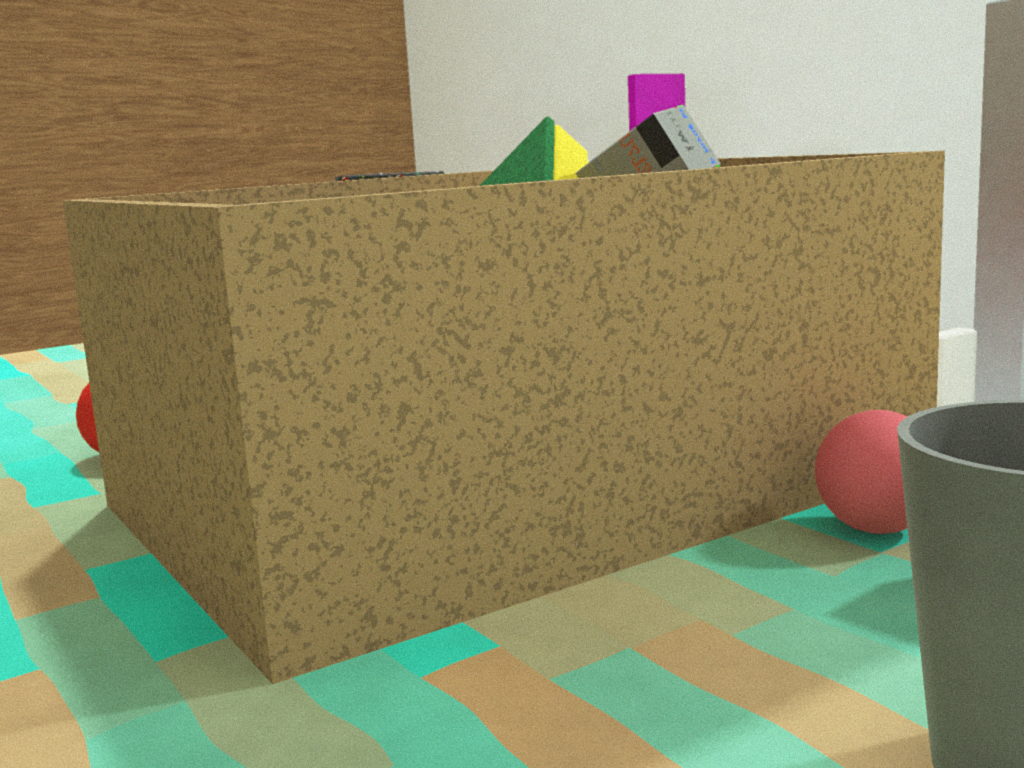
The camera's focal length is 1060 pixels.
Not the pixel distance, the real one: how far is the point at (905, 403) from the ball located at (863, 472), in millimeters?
110
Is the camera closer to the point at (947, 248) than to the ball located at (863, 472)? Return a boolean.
False
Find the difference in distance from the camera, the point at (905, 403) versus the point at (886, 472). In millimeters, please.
96
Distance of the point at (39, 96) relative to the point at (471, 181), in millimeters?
3176
